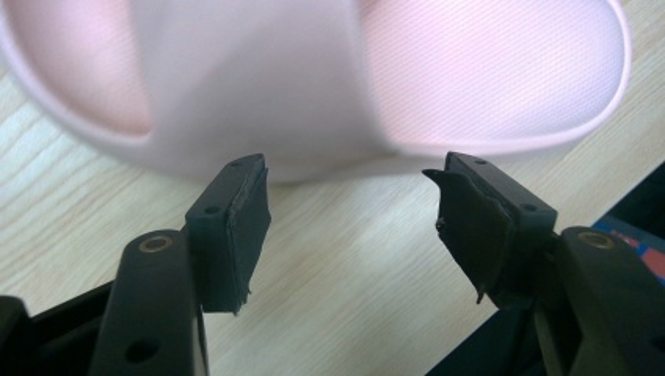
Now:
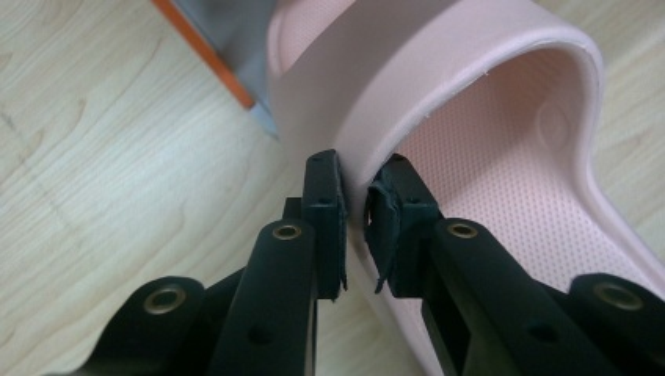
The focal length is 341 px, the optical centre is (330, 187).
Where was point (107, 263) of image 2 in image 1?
out of view
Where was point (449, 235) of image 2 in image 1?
on the gripper
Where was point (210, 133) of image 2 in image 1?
out of view
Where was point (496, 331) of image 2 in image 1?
on the gripper
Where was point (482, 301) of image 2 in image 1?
on the gripper
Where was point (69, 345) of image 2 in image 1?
out of view
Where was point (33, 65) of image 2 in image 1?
out of view
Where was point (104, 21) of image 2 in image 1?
out of view
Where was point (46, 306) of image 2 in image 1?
out of view
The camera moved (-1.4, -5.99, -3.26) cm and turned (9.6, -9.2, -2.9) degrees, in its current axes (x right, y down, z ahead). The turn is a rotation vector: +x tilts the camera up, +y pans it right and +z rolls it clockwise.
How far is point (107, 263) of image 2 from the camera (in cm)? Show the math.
Match in image 1: out of view, so can't triangulate
Depth by eye ~ 21.1 cm
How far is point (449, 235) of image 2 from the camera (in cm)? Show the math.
Match in image 1: it moves with the camera, so can't triangulate
Depth by eye ~ 7.5 cm
